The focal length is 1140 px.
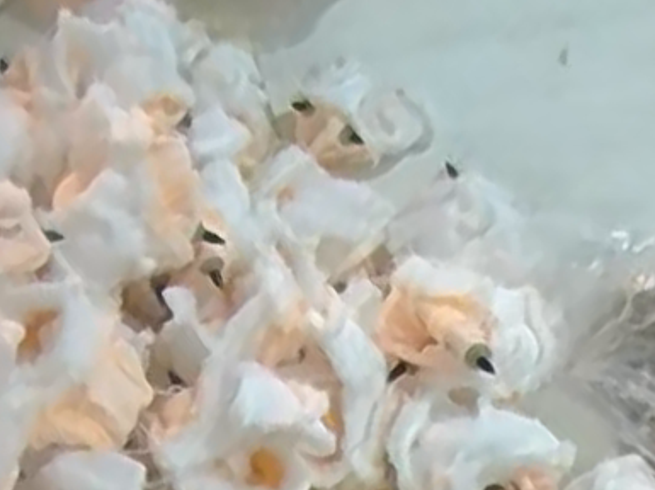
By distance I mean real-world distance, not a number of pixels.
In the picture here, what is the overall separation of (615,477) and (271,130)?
22.9cm

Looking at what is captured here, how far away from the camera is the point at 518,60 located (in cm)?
57.5

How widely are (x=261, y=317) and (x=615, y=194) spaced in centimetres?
20.9

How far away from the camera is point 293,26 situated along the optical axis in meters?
0.568

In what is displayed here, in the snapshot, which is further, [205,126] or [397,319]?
[205,126]

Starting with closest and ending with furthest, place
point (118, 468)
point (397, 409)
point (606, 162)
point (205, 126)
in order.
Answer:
point (118, 468) < point (397, 409) < point (205, 126) < point (606, 162)

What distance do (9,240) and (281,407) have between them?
9.5 cm

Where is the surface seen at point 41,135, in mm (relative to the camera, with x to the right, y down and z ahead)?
(-102, -39, 402)

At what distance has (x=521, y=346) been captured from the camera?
37.9 cm

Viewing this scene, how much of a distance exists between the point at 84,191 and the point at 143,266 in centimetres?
3.1

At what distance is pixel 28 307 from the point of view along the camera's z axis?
33.7 centimetres

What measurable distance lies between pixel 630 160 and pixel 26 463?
1.062ft

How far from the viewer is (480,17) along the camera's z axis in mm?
592

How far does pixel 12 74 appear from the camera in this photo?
41.7 cm

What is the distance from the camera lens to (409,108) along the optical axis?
51.4cm

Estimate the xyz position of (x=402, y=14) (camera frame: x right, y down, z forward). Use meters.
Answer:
(0.037, -0.117, 0.584)

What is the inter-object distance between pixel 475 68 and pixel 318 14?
8.2cm

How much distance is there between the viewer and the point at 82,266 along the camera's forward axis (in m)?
0.364

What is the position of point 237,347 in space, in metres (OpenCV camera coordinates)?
(-0.030, 0.034, 0.375)

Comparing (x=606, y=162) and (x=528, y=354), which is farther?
(x=606, y=162)

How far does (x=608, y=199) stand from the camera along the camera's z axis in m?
0.515

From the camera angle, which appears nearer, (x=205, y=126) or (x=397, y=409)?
(x=397, y=409)

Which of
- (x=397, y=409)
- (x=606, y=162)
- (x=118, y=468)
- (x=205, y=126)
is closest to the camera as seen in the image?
(x=118, y=468)
